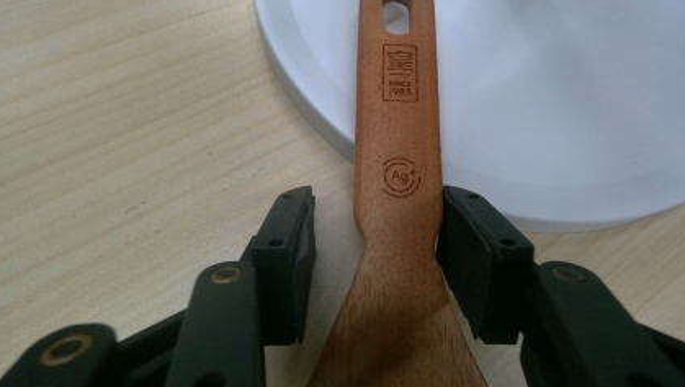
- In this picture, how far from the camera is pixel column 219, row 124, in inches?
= 4.9
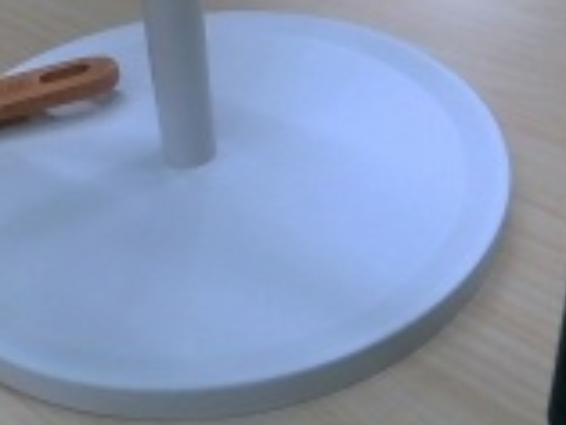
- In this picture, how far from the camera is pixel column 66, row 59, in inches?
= 12.9
